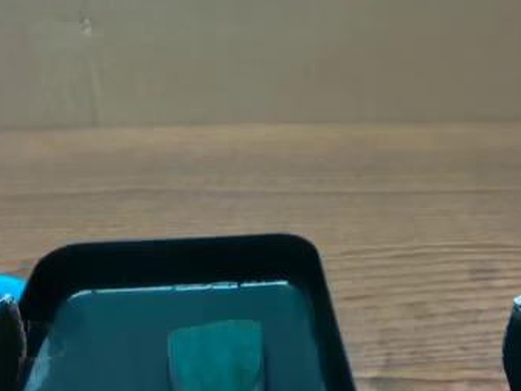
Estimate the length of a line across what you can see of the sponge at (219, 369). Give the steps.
Actual size ≈ 5.0 cm
Opposite edges: (169, 369), (262, 369)
Size in pixels = 262 − 169 = 93 px
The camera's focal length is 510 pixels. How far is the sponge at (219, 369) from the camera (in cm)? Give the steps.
Distance from the camera = focal length × actual size / size in pixels = 510 × 5.0 / 93 = 27.4 cm
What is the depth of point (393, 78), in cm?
62.9
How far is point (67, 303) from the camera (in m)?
0.348
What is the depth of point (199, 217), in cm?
45.1
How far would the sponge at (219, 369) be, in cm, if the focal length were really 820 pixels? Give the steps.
Distance from the camera = focal length × actual size / size in pixels = 820 × 5.0 / 93 = 44.1 cm
